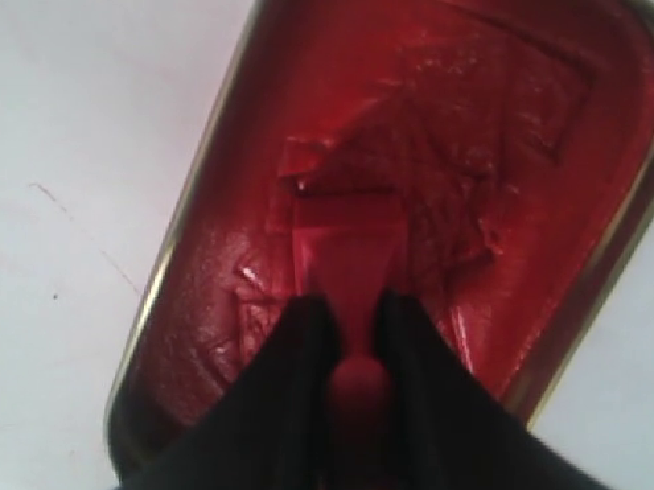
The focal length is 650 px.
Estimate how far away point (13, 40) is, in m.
0.126
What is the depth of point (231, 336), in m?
0.139
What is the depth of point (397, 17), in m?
0.120
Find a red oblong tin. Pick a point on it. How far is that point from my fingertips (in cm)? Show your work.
Where the fingertips would meet: pixel (351, 344), depth ≈ 12.0 cm
Red oblong tin: pixel (424, 148), depth ≈ 12.9 cm
Ahead = object depth − fingertip depth = 12.9 − 12.0 = 0.9 cm
Right of the fingertips ≈ 1.5 cm
Down from the fingertips ≈ -3.6 cm
Distance = √(ahead² + right² + down²) = √(0.9² + 1.5² + (-3.6)²) = 4.0 cm
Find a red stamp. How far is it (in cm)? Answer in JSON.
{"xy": [344, 254], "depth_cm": 11.5}
